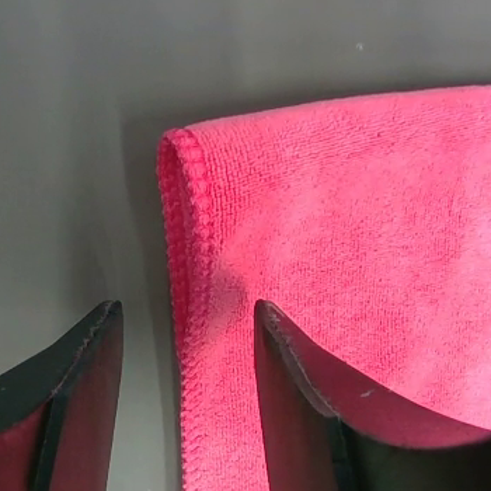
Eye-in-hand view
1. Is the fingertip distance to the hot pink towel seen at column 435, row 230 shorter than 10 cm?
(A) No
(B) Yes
(B)
